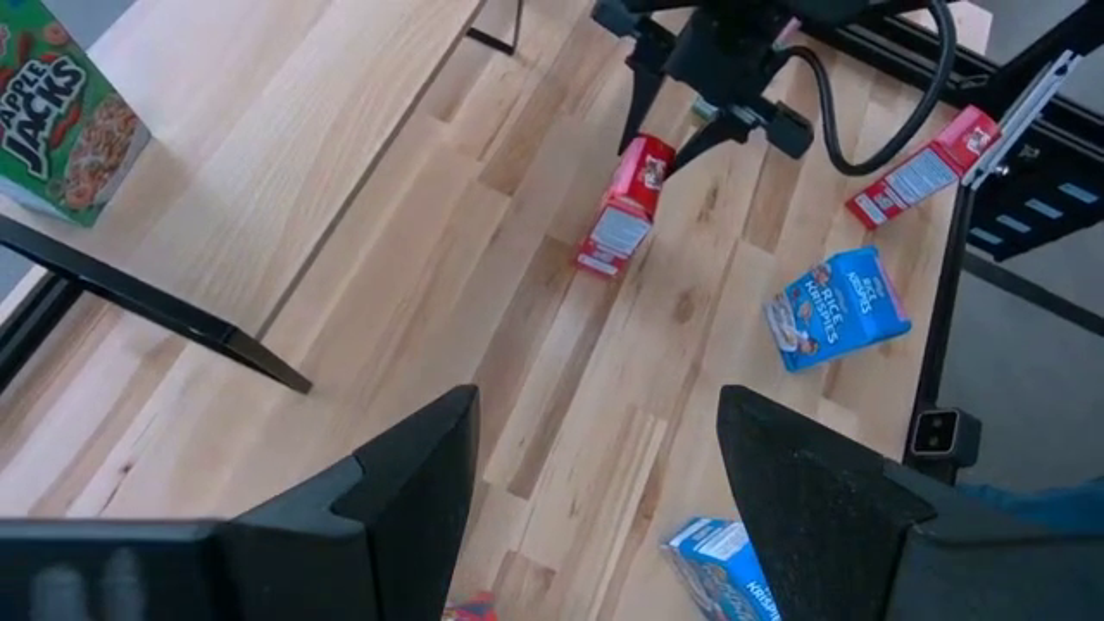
Operator: Which way must the green cereal box at x=75, y=137 move to reach the red box at x=937, y=166, left or right?
Robot: Right
Operator: The green cereal box at x=75, y=137 is where the red box at x=937, y=166 needs to go. Does it have to move closer to the camera or farther from the camera?
Robot: Closer
Operator: Is the red box at x=937, y=166 under 0.055 m across?
Robot: Yes
